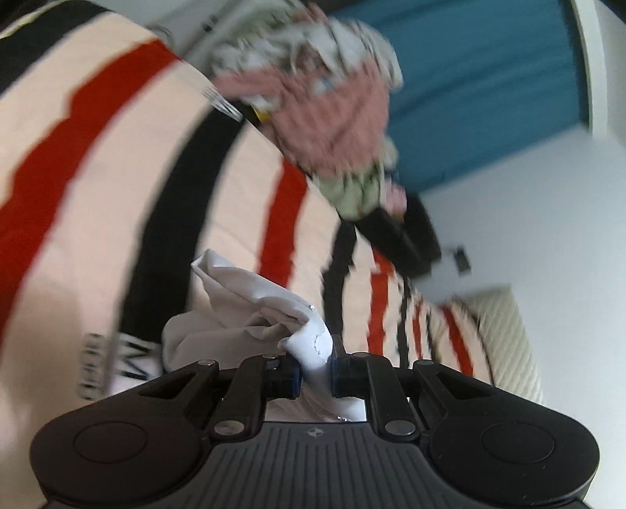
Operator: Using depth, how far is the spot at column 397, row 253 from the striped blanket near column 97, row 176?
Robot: 143 cm
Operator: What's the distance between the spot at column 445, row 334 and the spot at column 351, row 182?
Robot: 83 cm
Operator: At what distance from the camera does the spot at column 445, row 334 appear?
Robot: 122 cm
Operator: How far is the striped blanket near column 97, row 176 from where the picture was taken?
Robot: 24 cm
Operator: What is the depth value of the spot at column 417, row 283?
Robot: 181 cm
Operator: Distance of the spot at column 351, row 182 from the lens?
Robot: 133 cm
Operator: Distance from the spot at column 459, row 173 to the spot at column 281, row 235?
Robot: 190 cm
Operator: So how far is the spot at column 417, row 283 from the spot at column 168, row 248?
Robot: 171 cm
